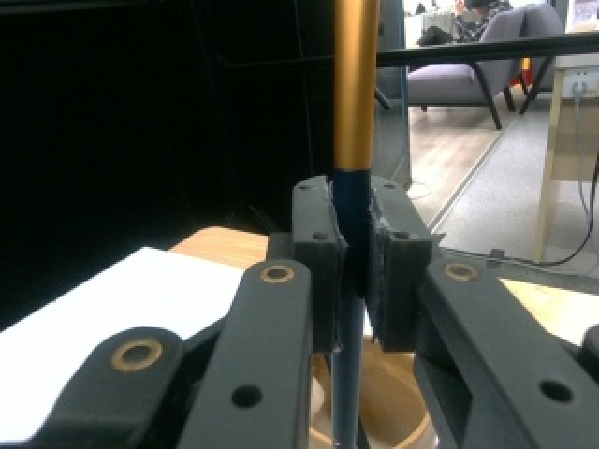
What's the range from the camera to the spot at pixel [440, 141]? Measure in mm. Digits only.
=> 2965
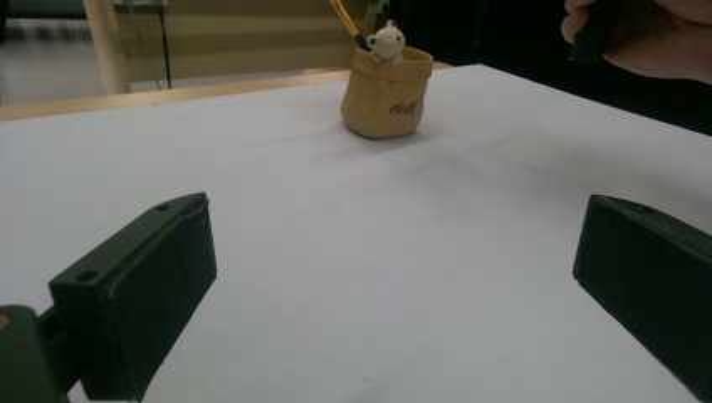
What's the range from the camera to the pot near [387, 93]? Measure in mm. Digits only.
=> 337
